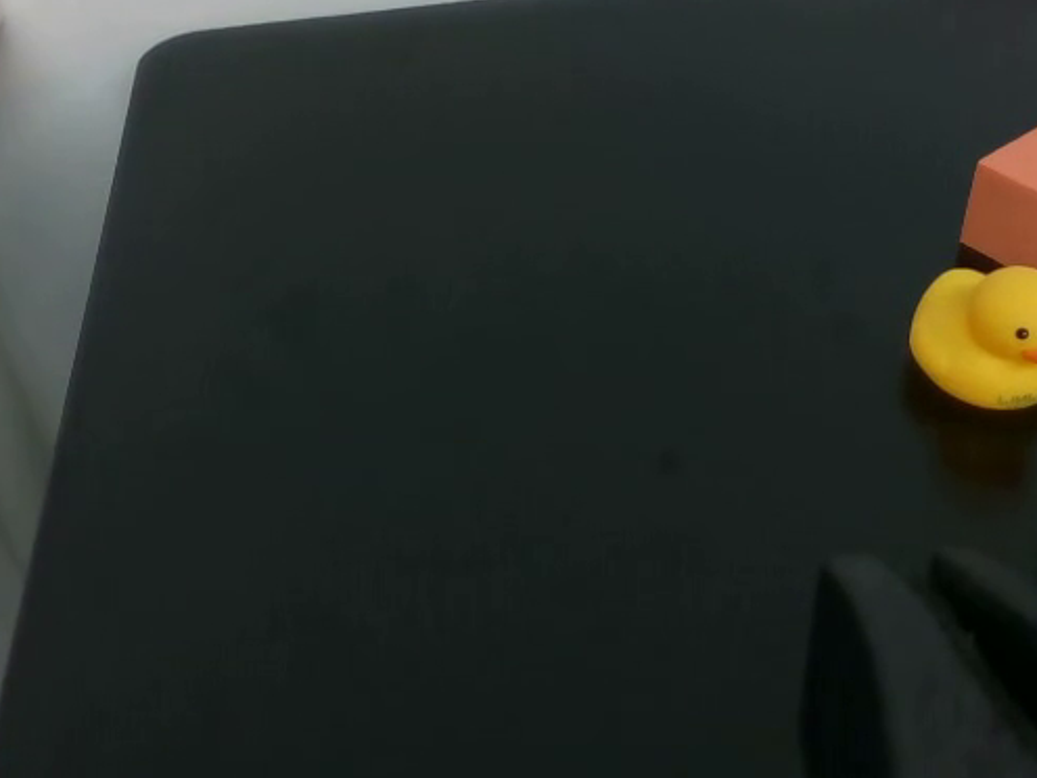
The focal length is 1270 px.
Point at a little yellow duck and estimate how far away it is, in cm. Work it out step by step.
Pixel: (996, 337)
Edge pixels: (989, 275), (989, 406)
Size in pixels = 406 - 275 = 131 px
True size ≈ 4.3 cm
Depth = focal length × true size / size in pixels = 1270 × 4.3 / 131 = 41.7 cm
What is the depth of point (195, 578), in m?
0.39
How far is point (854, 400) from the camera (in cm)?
42.3
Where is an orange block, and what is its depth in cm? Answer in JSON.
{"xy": [1029, 203], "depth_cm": 45.1}
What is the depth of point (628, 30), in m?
0.63
